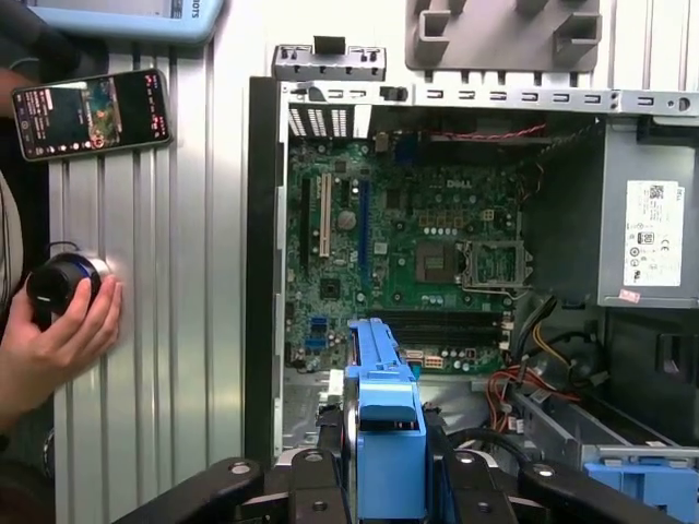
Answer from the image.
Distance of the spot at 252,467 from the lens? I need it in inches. 4.1
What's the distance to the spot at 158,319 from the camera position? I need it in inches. 19.0
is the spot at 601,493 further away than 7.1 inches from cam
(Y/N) N
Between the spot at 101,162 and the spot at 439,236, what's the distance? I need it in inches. 15.1
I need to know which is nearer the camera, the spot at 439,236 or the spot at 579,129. spot at 579,129
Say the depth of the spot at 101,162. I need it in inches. 18.9
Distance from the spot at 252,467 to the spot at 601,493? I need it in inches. 3.2
